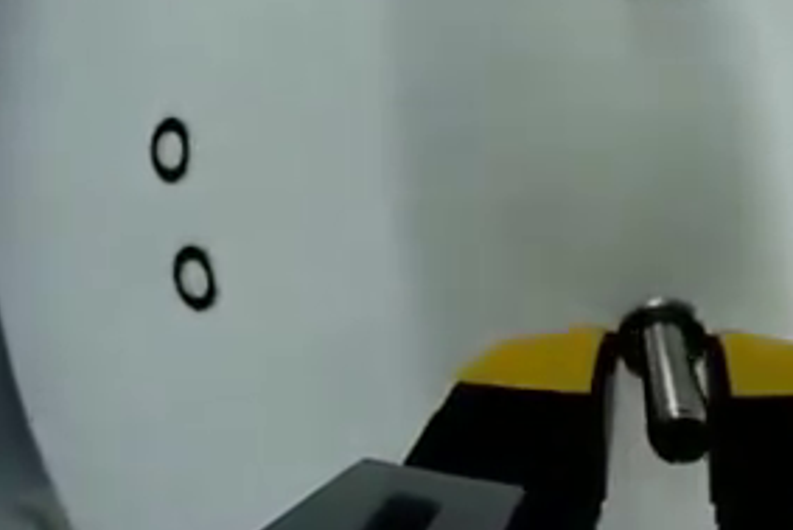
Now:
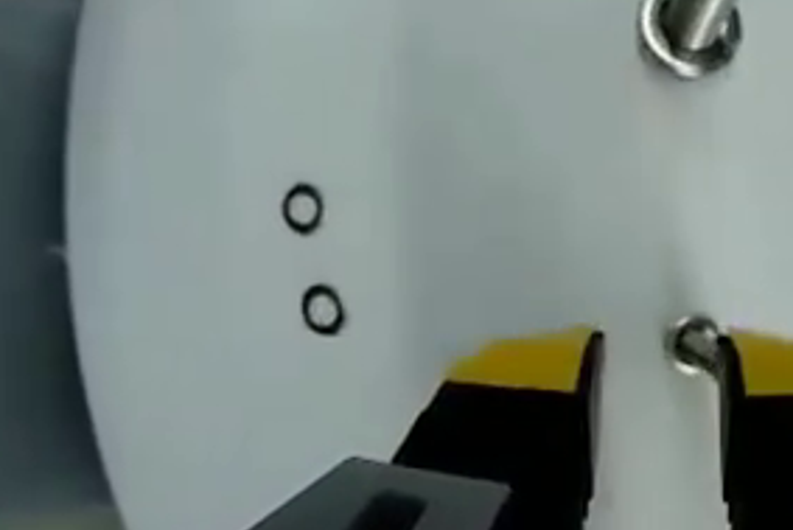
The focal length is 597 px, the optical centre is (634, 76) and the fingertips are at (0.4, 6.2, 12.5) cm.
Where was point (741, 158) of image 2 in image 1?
[733, 56]
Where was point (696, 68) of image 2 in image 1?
out of view
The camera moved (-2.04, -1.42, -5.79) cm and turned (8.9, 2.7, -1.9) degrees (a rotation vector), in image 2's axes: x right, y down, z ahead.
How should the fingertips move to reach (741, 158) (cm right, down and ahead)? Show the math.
In image 1: (733, 56)
Lens distortion: small
With the camera's turn undone = (733, 56) rotated by (-8.9, -2.7, 1.9) degrees = (704, 152)
Disparity in x = 704 - 741 = -37 px
Pixels from centre = 704 - 634 = 70 px
Depth = (focal length * move right - pixels from centre * move ahead) / disparity = (597 * (-2.04) - 70 * (-5.79)) / (-37) = (-1217.88 - (-405.3)) / (-37) = -812.58 / (-37) = 22.0 cm
Right of the camera = (x - centre x) * depth / focal length = (741 - 634) * 22.0 / 597 = 3.9 cm
Down from the camera = (y - centre y) * depth / focal length = (158 - 76) * 22.0 / 597 = 3.0 cm
From the fingertips = (right, down, depth) - fingertips = (3.9, 3.0, 22.0) - (0.4, 6.2, 12.5) = (3.5, -3.2, 9.5) cm
Is that point where the fingertips would close? no
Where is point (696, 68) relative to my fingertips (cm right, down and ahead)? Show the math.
In image 1: out of view, so can't triangulate
Depth ≈ 20.6 cm
Right of the camera = (x - centre x) * depth / focal length = (696 - 634) * 20.6 / 597 = 2.1 cm
Down from the camera = (y - centre y) * depth / focal length = (68 - 76) * 20.6 / 597 = -0.3 cm
From the fingertips = (right, down, depth) - fingertips = (2.1, -0.3, 20.6) - (0.4, 6.2, 12.5) = (1.7, -6.5, 8.1) cm
Is that point where the fingertips would close? no
